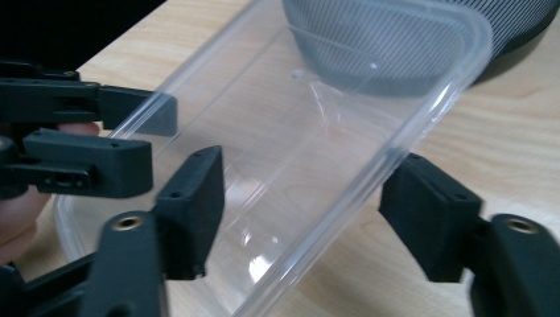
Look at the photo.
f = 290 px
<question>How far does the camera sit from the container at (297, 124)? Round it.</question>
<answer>8 inches</answer>
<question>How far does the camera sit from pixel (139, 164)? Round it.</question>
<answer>4 inches</answer>
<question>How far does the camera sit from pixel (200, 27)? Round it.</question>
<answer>14 inches</answer>
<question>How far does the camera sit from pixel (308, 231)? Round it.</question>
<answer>6 inches</answer>
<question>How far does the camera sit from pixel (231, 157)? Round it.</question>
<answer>8 inches</answer>
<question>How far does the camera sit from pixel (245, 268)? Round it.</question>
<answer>6 inches</answer>
